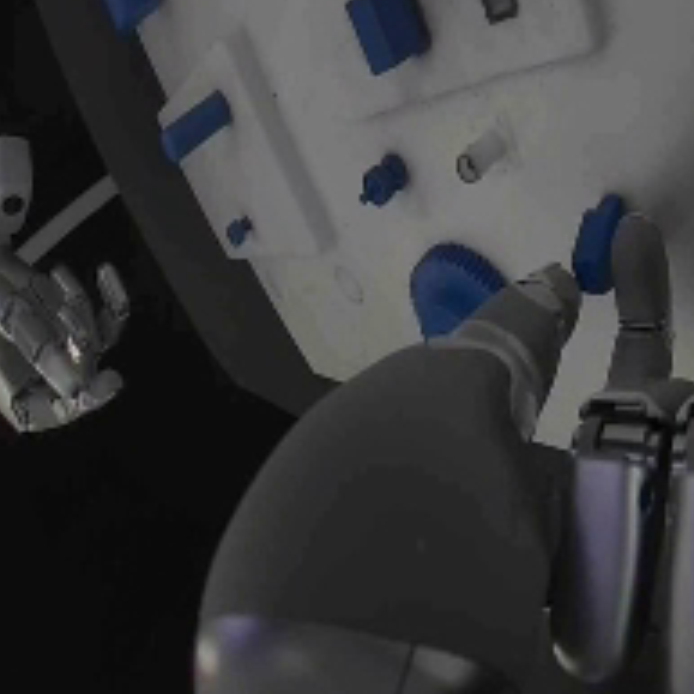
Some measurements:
Operator: Tell me the distance between the camera and the small blue cylindrical peg @ x=605, y=242.
[A] 11.0 centimetres [B] 18.2 centimetres [C] 6.7 centimetres
Robot: [A]
Operator: Which one is more distant from the lens: the spot at pixel x=605, y=228 or the spot at pixel x=454, y=213?
[A] the spot at pixel x=454, y=213 [B] the spot at pixel x=605, y=228
Robot: [A]
Operator: Range to the spot at pixel x=149, y=659?
[A] 123.2 centimetres [B] 259.1 centimetres
Robot: [A]
